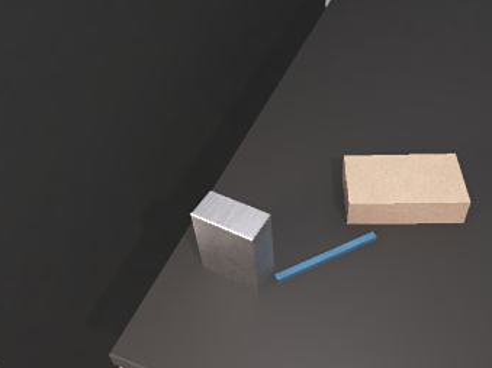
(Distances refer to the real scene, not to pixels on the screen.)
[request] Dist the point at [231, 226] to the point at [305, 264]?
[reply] 13.8 centimeters
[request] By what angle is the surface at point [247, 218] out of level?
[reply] 0 deg
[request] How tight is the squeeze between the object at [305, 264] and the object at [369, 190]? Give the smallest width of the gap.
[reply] 1.9 centimeters
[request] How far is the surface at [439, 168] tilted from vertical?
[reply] 90 deg
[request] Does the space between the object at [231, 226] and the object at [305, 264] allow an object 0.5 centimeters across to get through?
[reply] Yes
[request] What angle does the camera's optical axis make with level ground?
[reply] 47 deg
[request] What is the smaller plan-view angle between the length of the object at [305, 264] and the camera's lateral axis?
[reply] 25 deg
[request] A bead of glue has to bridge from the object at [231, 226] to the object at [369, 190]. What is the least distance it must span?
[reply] 12.6 centimeters
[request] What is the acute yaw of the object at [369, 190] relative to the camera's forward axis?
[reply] 82 deg
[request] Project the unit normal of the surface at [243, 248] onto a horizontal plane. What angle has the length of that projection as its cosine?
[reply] 0 deg
